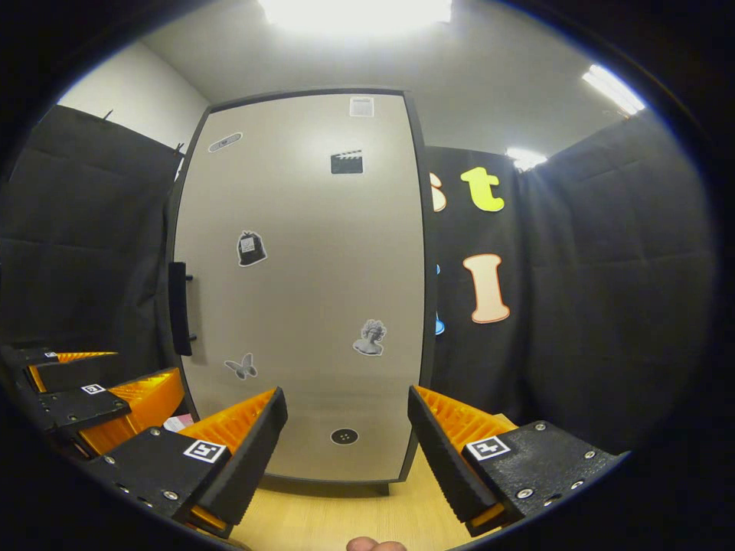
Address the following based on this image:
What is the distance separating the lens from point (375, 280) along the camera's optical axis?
0.989 feet

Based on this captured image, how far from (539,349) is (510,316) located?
21.1cm

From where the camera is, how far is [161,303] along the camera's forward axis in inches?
30.08

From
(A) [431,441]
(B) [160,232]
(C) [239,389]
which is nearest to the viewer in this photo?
(A) [431,441]

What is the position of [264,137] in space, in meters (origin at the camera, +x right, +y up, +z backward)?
(-0.156, 0.252, -0.302)

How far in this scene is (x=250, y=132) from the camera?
30.1cm

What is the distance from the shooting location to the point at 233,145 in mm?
299

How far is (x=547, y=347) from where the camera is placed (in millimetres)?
657

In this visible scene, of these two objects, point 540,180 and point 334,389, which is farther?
point 540,180

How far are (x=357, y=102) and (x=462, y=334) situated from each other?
0.934 meters

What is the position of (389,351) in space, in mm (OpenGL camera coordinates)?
(30, -111, -300)

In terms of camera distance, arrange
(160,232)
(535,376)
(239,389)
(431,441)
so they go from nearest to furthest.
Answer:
(431,441) → (239,389) → (535,376) → (160,232)

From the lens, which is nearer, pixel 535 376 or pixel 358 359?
pixel 358 359

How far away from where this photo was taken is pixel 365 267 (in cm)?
30.2

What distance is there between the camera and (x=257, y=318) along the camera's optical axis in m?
0.297

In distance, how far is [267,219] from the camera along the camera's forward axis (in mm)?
300

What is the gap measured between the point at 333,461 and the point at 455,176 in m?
1.321

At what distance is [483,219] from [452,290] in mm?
427

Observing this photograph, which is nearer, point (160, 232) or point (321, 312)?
point (321, 312)

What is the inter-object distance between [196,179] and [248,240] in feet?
0.561

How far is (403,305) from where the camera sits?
300mm

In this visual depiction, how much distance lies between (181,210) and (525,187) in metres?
1.215

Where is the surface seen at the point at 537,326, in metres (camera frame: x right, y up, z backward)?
(0.639, -0.207, -0.730)
